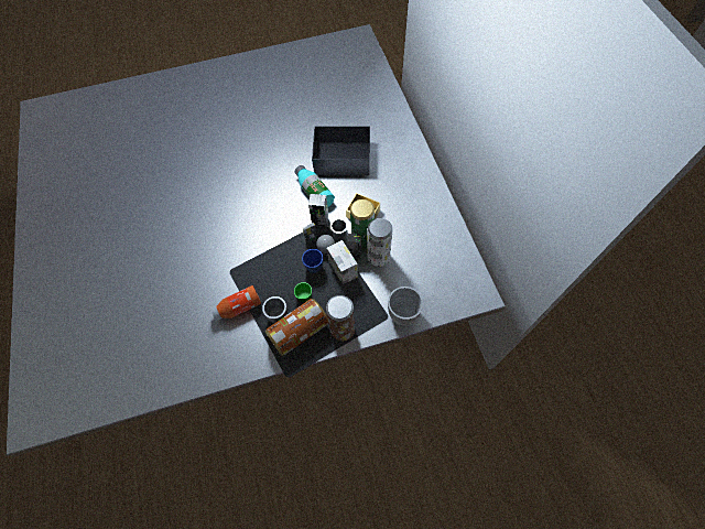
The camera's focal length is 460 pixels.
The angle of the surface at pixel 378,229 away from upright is 89°.
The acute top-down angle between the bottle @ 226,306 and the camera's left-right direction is 27°.
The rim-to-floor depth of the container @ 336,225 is 47 millimeters.
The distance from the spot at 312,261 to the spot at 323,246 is 48 millimeters.
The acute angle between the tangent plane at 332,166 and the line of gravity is 0°.
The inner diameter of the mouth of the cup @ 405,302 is 66 millimeters.
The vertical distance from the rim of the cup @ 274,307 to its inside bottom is 46 millimeters.
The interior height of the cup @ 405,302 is 60 millimeters.
